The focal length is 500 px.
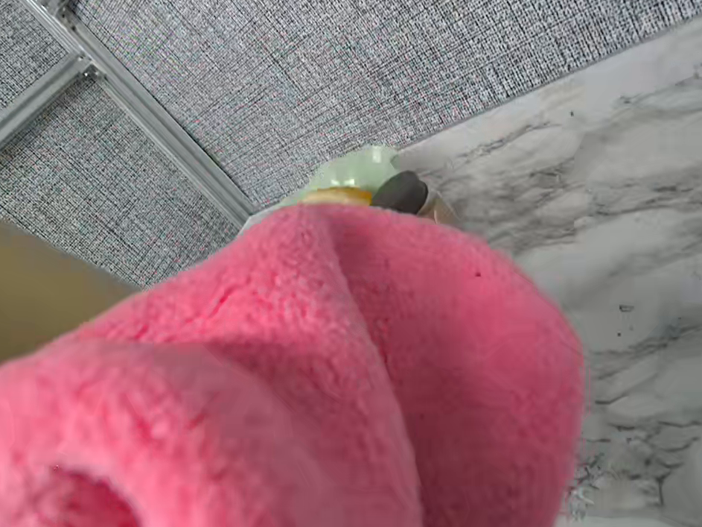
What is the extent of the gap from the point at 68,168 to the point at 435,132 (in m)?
0.565

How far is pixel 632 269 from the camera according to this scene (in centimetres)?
34.0

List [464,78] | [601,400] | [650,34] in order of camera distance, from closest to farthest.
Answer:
[601,400], [650,34], [464,78]

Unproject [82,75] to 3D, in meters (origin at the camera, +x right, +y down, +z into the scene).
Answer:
(-0.442, -0.288, 0.762)

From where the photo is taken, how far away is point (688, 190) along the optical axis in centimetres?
34.8

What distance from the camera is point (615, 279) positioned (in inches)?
13.49

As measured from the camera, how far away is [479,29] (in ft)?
1.790

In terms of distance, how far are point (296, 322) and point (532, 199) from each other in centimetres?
41.2

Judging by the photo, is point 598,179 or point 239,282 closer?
point 239,282

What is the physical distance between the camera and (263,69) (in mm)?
709

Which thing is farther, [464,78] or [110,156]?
[110,156]

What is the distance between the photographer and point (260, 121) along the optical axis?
0.785 metres

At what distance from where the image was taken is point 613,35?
1.634 feet

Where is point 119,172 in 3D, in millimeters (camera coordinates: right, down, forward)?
(-391, -143, 796)

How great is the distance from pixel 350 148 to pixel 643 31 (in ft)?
1.266

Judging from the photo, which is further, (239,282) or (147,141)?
(147,141)

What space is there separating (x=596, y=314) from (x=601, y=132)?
17.8 centimetres

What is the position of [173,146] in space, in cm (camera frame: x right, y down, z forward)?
(-32.2, -19.7, 85.7)

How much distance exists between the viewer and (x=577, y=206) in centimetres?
40.8

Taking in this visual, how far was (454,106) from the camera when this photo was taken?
62.8 cm

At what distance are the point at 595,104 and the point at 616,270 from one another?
7.45 inches

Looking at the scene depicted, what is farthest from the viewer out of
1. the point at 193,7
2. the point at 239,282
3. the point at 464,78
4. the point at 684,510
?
the point at 193,7

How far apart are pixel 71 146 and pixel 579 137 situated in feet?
2.346
